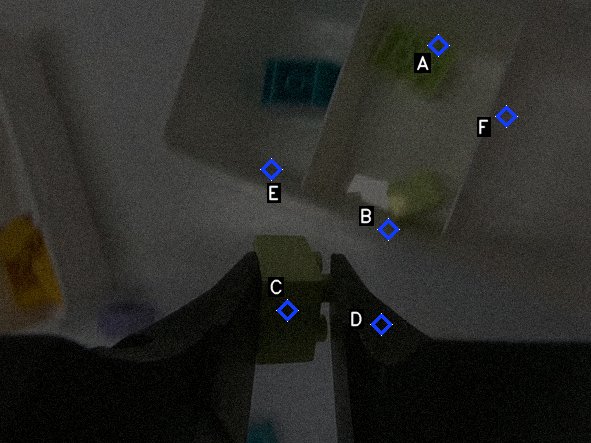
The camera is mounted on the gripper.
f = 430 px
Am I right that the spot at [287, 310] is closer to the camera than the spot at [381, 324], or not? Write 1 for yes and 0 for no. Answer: 0
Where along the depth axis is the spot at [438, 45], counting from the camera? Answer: 269 mm
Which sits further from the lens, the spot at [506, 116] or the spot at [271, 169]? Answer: the spot at [271, 169]
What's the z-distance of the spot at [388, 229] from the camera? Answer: 238 mm
